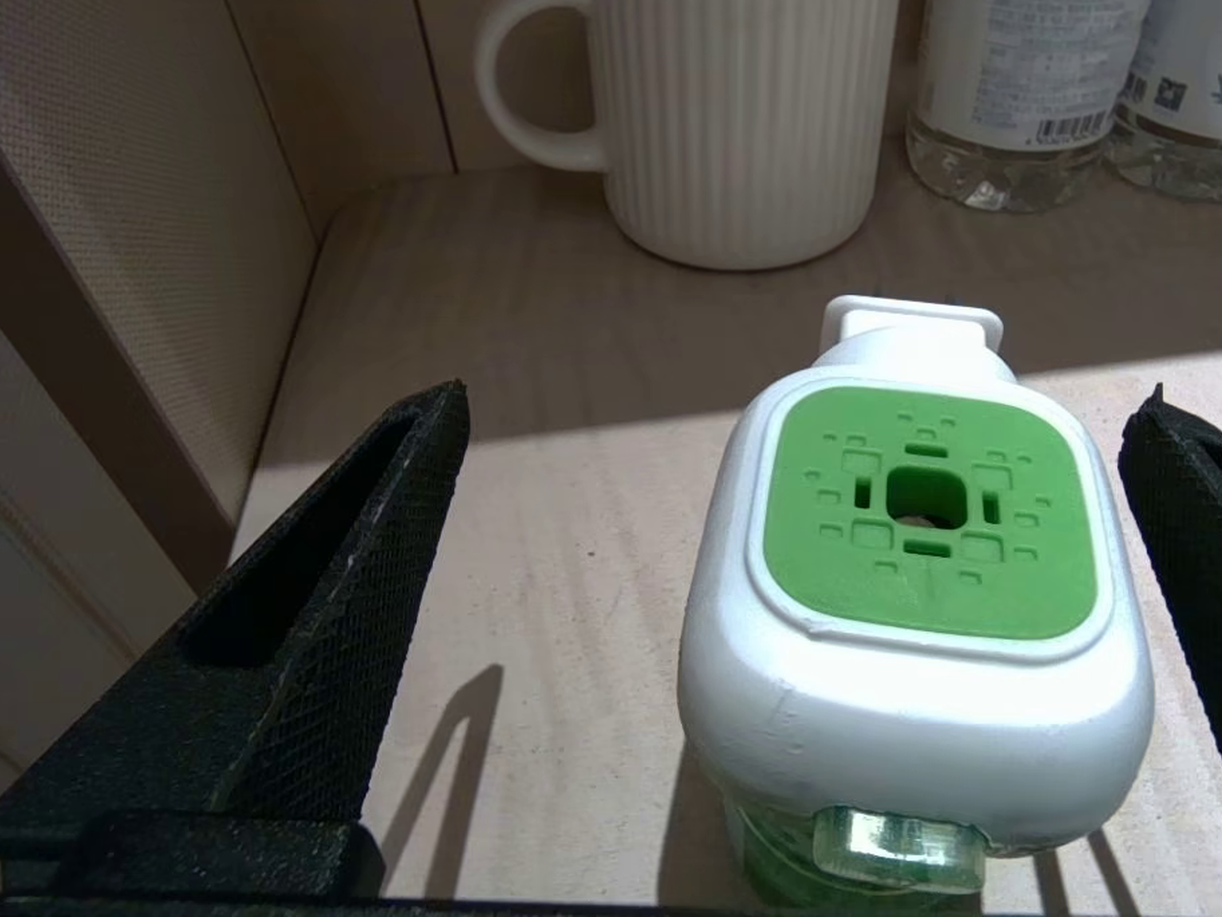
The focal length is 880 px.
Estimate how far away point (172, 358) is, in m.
0.191
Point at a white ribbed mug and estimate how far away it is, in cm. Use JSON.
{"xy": [740, 36], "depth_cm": 22.8}
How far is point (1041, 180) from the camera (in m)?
0.291
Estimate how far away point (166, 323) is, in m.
0.190
